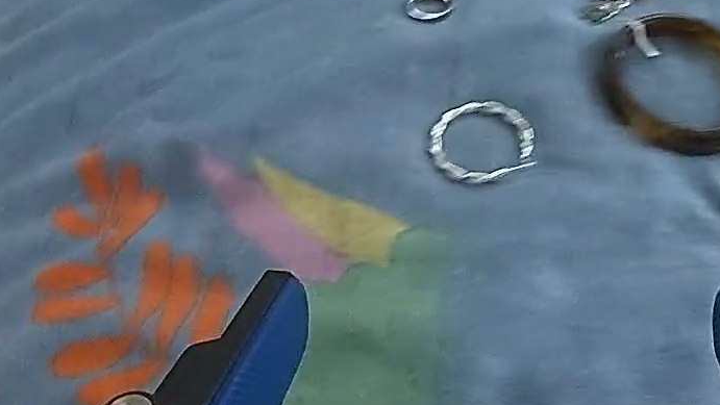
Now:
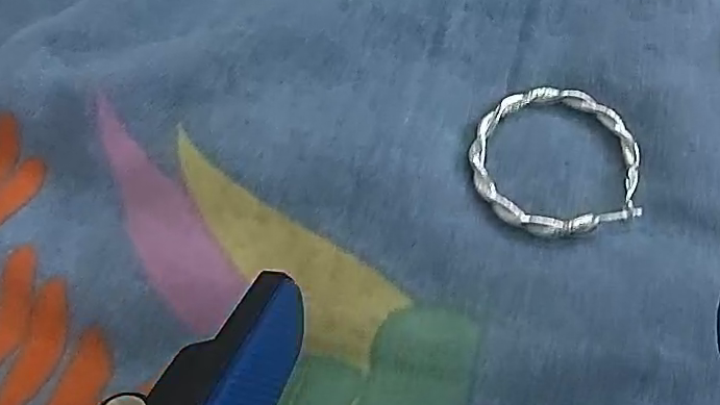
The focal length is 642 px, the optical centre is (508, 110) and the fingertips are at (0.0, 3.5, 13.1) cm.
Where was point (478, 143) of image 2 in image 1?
[434, 139]
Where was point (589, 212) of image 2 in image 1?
[502, 167]
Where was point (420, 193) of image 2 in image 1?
[404, 169]
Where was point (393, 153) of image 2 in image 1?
[385, 150]
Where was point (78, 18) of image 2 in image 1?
[170, 97]
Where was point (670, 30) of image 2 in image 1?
[544, 58]
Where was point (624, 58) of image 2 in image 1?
[516, 79]
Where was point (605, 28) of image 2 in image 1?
[503, 62]
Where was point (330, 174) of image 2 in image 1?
[352, 166]
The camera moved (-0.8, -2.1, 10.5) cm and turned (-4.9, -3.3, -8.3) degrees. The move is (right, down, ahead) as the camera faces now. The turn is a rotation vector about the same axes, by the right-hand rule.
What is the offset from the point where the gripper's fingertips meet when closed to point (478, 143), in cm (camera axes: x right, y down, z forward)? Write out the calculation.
Match in image 1: (434, 139)
Lens distortion: small
Without the rotation = (434, 139) rotated by (4.9, 3.3, 8.3) degrees = (472, 76)
Parallax in y = 76 - 143 = -67 px
Pixels from centre = 76 - 110 = -34 px
Depth = (focal length * move down - pixels from centre * move ahead) / parallax = (642 * (-2.1) - (-34) * 10.5) / (-67) = (-1348.2 - (-357)) / (-67) = -991.2 / (-67) = 14.8 cm
Right of the camera = (x - centre x) * depth / focal length = (478 - 508) * 14.8 / 642 = -0.7 cm
Down from the camera = (y - centre y) * depth / focal length = (143 - 110) * 14.8 / 642 = 0.8 cm
Offset = (right, down, depth) - fingertips = (-0.7, 0.8, 14.8) - (0.0, 3.5, 13.1) = (-0.7, -2.7, 1.7) cm
Between the fingers? no
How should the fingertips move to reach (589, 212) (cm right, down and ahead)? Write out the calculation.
Match in image 1: (502, 167)
Lens distortion: small
Without the rotation = (502, 167) rotated by (4.9, 3.3, 8.3) degrees = (535, 113)
Parallax in y = 113 - 212 = -99 px
Pixels from centre = 113 - 110 = 3 px
Depth = (focal length * move down - pixels from centre * move ahead) / parallax = (642 * (-2.1) - 3 * 10.5) / (-99) = (-1348.2 - 31.5) / (-99) = -1379.7 / (-99) = 13.9 cm
Right of the camera = (x - centre x) * depth / focal length = (589 - 508) * 13.9 / 642 = 1.8 cm
Down from the camera = (y - centre y) * depth / focal length = (212 - 110) * 13.9 / 642 = 2.2 cm
Offset = (right, down, depth) - fingertips = (1.8, 2.2, 13.9) - (0.0, 3.5, 13.1) = (1.8, -1.3, 0.8) cm
Between the fingers? maybe
